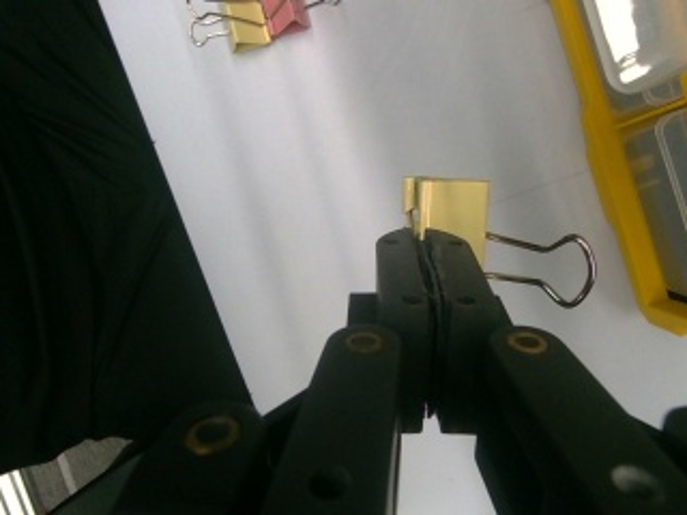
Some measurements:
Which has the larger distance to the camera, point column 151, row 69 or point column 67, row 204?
Point column 67, row 204 is further.
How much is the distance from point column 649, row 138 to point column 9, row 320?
Estimated: 46.5cm.
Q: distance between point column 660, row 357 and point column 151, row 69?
I'd say 42.7cm.
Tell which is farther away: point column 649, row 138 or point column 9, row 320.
Point column 9, row 320, I'd say.
